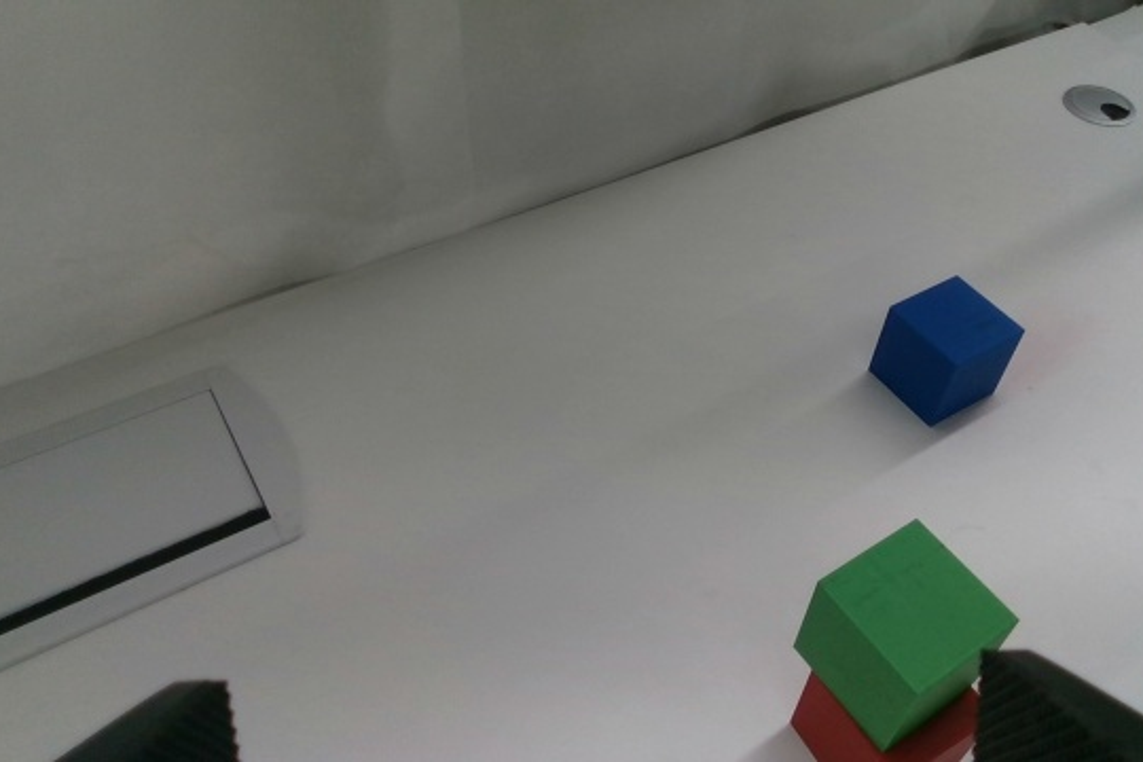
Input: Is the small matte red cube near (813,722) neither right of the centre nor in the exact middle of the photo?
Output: no
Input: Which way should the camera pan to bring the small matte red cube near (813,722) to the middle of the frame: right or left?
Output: right
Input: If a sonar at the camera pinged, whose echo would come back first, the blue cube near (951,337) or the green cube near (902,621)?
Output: the green cube
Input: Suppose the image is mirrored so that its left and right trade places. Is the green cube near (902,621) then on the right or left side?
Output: left
